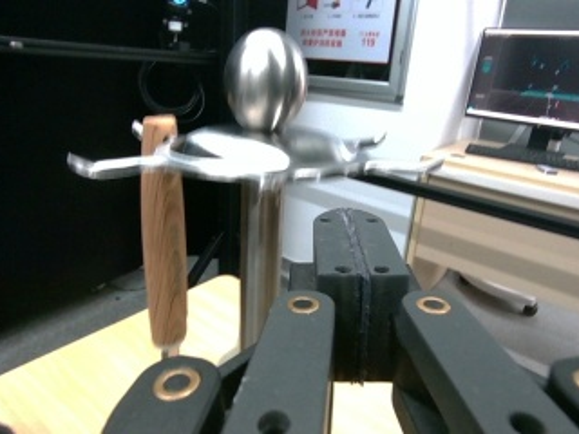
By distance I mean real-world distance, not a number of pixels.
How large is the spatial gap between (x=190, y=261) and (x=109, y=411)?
1439mm

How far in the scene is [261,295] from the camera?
0.577ft

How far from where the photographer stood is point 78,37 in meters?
1.232

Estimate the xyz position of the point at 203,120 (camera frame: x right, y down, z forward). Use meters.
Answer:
(-0.342, -0.390, 1.602)

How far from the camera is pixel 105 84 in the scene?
1.381 m

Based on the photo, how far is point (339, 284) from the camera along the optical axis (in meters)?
0.080

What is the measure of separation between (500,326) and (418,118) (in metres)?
0.972

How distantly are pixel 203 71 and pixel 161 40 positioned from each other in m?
0.183

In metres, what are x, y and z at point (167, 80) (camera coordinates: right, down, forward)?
(-0.464, -0.524, 1.528)

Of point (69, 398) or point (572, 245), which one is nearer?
point (69, 398)

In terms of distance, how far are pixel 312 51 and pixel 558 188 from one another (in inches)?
40.39

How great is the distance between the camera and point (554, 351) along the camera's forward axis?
1.490 meters

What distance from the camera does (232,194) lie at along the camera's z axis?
164.6 cm

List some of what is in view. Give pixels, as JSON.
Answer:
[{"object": "wooden handle", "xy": [163, 263]}]

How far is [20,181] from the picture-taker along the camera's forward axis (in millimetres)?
1285

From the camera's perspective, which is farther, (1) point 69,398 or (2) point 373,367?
(1) point 69,398

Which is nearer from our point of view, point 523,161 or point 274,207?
point 274,207

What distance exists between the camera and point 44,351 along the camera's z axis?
1.399 metres
